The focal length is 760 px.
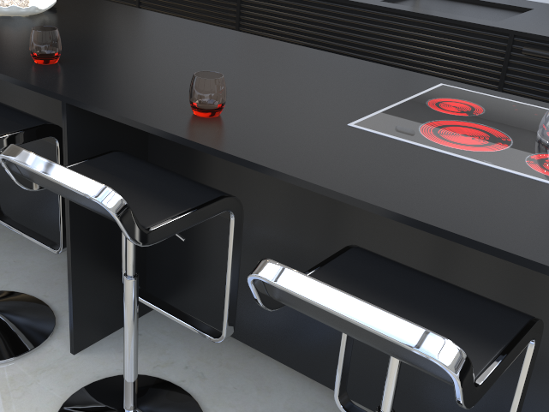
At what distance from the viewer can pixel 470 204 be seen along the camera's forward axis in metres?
1.58

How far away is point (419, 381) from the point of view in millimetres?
2018

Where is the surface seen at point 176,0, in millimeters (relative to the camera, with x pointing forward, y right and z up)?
(4266, -554, 1166)

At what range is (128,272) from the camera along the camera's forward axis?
1.90m

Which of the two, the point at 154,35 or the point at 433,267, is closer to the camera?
the point at 433,267

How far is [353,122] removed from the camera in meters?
1.99

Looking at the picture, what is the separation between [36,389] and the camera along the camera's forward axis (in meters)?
2.21

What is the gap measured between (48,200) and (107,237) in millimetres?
549

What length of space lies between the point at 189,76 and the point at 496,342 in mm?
1282

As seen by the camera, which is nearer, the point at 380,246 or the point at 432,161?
the point at 432,161

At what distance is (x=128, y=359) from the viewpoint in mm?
2000

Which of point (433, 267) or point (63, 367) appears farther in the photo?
point (63, 367)

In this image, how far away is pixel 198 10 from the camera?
13.8ft

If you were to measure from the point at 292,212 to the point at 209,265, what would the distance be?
1.31 feet

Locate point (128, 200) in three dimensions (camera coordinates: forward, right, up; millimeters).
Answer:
(1726, -337, 14)

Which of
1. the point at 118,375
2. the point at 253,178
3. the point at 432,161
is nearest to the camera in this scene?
the point at 432,161

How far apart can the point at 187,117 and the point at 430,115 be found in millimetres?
663

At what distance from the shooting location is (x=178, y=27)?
2.85 metres

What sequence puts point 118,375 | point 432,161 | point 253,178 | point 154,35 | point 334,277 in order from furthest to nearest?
point 154,35 > point 118,375 > point 253,178 > point 432,161 > point 334,277

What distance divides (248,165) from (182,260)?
804mm

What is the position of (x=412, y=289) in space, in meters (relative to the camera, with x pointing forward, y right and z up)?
(1.48, 0.26, -0.16)

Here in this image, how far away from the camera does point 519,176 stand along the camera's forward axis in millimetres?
1742

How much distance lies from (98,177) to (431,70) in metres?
2.11
